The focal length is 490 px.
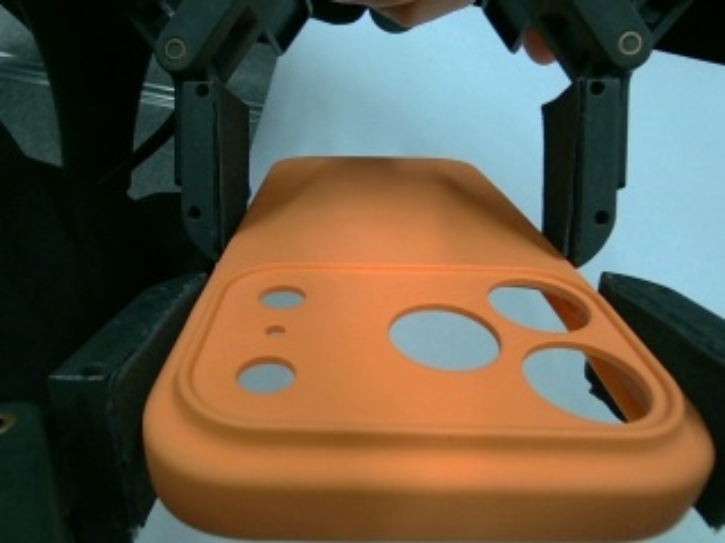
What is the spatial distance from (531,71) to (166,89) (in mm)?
1204

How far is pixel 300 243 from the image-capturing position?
100mm

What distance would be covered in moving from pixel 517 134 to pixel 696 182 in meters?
0.137

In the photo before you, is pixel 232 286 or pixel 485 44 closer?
pixel 232 286

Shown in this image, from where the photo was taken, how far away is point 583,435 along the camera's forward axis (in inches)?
2.09

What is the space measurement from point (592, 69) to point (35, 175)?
282 mm

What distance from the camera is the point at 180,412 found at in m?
0.055

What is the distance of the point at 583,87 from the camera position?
0.105 m

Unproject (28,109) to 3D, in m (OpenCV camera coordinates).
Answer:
(-0.859, -0.416, 1.249)

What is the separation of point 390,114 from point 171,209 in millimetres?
176

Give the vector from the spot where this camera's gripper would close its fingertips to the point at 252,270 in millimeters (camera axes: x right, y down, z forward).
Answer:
(-28, -7, -25)

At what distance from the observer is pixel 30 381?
20.3 centimetres

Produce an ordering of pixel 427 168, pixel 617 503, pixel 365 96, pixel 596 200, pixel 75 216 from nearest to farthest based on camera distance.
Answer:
pixel 617 503
pixel 596 200
pixel 427 168
pixel 75 216
pixel 365 96

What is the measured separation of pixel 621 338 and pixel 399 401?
0.117 feet

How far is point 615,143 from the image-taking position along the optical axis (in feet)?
0.345

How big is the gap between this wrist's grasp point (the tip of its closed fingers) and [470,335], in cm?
12.5

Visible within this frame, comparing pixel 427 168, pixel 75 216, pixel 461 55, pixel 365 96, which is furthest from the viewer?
pixel 461 55

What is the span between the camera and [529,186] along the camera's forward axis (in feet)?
1.015

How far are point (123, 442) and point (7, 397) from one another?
0.597 ft

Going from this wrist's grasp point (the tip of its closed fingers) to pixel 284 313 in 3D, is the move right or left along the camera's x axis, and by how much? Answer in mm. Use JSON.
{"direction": "left", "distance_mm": 20}

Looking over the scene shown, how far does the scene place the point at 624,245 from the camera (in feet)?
0.959

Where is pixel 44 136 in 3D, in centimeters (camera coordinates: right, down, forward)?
(-78.6, -33.3, 120.1)

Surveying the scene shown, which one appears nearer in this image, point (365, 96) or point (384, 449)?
point (384, 449)

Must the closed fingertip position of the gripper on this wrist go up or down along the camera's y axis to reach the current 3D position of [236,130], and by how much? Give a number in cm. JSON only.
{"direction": "up", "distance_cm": 4.3}

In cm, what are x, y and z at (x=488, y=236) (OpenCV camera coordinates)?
(2.7, -0.8, 10.8)

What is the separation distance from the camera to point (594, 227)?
103 mm

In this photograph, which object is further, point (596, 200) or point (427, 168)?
point (427, 168)
